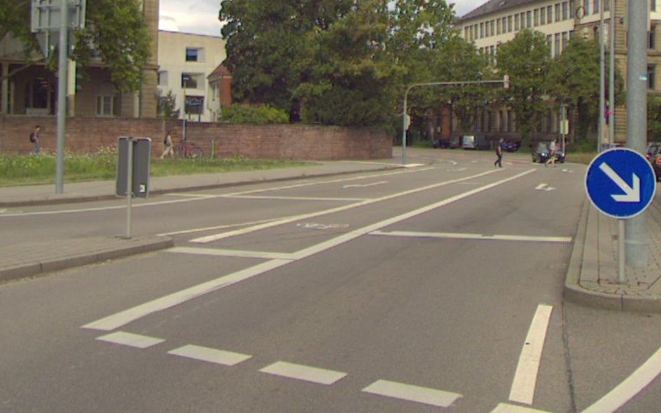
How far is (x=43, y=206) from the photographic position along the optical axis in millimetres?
15657

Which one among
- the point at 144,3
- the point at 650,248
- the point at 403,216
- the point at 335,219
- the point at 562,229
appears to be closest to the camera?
the point at 650,248

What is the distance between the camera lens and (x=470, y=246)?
10449mm

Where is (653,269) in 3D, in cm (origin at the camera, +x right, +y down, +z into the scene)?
(289, 53, 783)

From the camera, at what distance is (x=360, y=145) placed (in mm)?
61859

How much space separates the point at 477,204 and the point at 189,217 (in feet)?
20.3

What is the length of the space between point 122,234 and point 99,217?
10.6 ft

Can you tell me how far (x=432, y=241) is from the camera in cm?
1060

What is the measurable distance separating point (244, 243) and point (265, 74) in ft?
227

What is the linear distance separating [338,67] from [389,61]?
11.8ft

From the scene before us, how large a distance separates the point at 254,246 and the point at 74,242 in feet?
7.17

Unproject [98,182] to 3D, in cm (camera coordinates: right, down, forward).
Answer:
(-597, -59, 2125)

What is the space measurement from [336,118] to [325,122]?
1.35m

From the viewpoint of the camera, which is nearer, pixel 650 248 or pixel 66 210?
pixel 650 248

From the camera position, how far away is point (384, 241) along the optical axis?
1070 centimetres

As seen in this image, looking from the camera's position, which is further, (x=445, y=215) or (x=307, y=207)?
(x=307, y=207)

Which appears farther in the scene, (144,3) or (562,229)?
(144,3)

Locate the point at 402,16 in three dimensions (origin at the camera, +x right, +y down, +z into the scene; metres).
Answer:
(5.44, -13.98, 63.28)

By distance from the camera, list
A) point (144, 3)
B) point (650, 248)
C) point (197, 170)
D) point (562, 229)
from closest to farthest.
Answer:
point (650, 248) < point (562, 229) < point (197, 170) < point (144, 3)

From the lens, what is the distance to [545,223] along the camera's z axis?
12.9 metres

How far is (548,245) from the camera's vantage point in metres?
10.5

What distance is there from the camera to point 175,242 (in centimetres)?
1048

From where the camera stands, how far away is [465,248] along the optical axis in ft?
33.8
